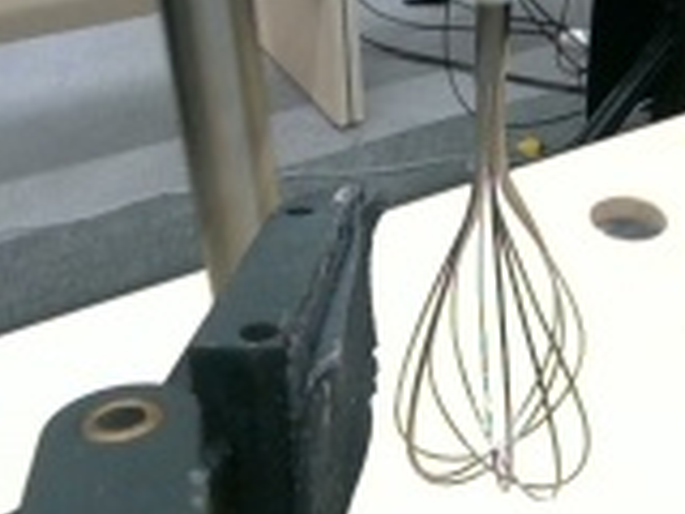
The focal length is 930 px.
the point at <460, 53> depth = 97.6 inches
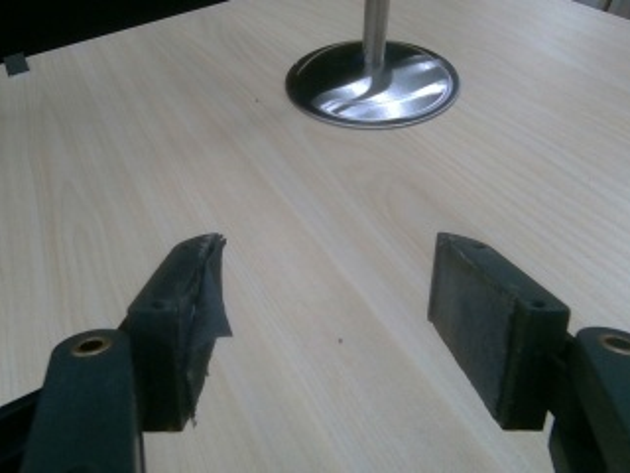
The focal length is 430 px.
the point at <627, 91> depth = 13.9 inches
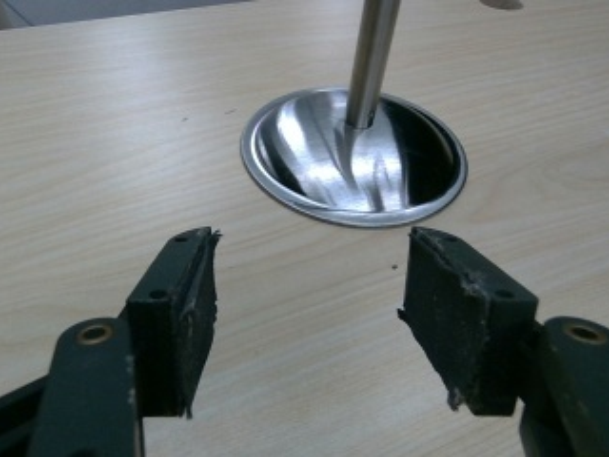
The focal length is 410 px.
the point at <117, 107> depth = 11.5 inches
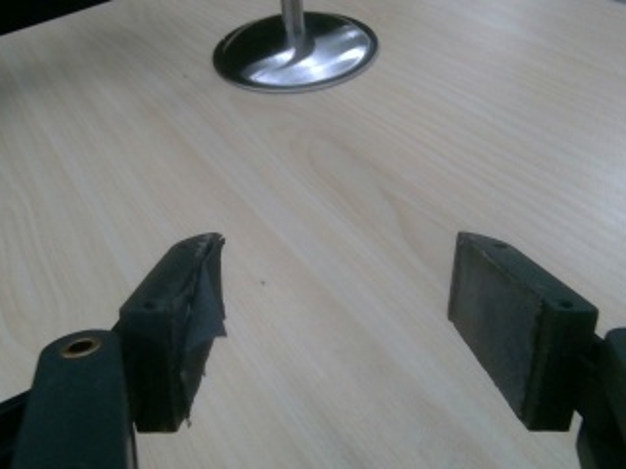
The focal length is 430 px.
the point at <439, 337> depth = 7.7 inches
